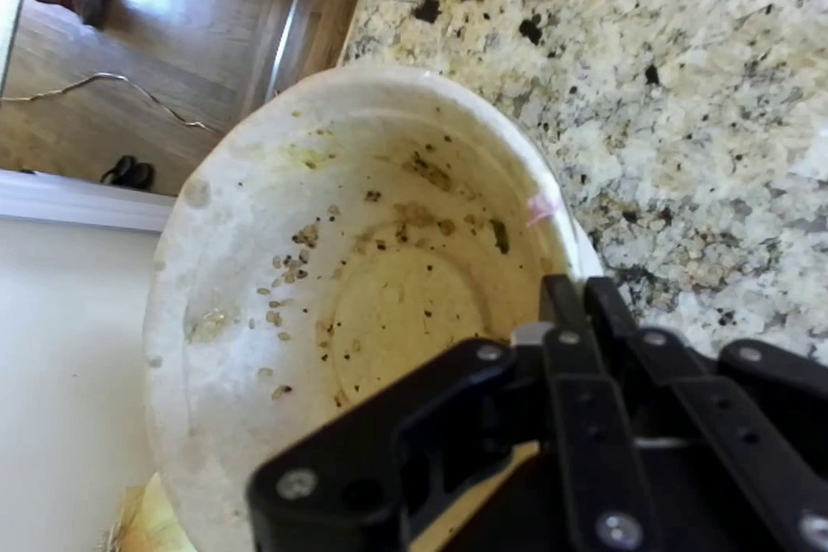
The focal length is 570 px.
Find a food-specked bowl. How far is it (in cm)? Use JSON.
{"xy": [353, 254], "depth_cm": 25.4}
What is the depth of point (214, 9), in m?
2.178
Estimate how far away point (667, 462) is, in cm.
9.2
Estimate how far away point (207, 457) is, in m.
0.216
